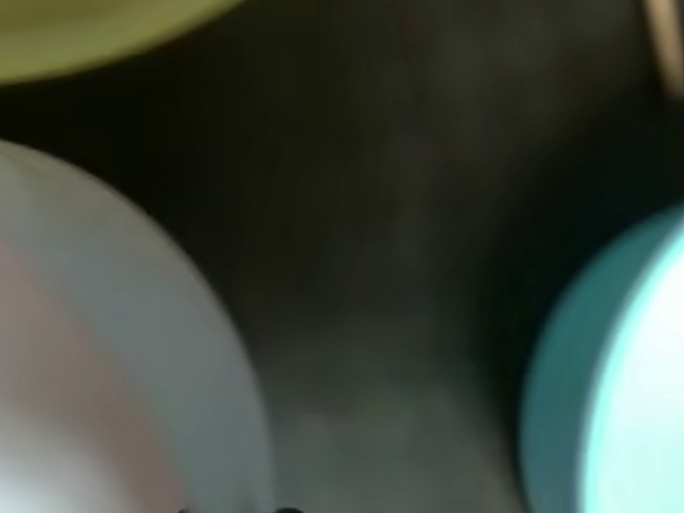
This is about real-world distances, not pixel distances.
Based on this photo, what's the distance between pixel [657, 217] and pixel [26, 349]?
13.6 centimeters

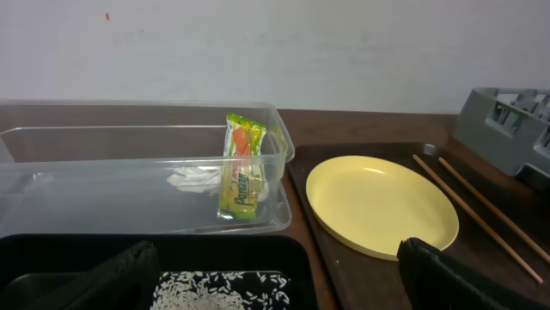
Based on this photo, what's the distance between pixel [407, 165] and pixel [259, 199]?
28.1 centimeters

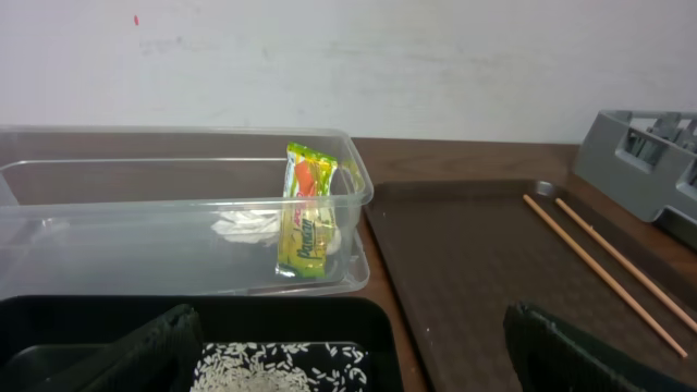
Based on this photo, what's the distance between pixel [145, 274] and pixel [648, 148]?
59.7 centimeters

